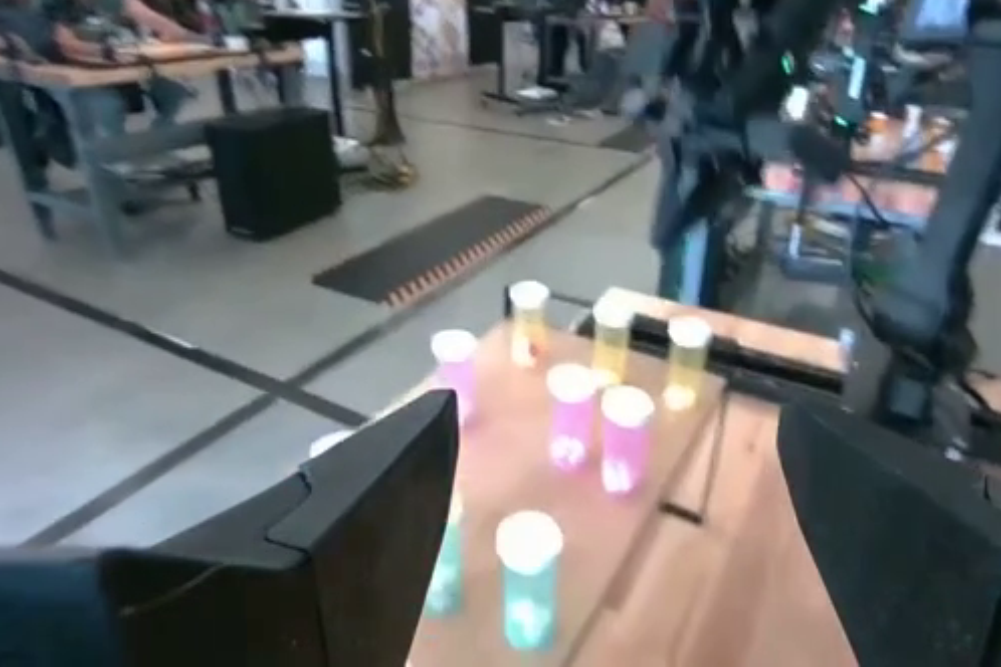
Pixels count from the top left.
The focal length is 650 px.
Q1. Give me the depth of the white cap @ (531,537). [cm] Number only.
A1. 27.6

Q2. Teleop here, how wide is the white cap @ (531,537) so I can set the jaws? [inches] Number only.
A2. 1.1

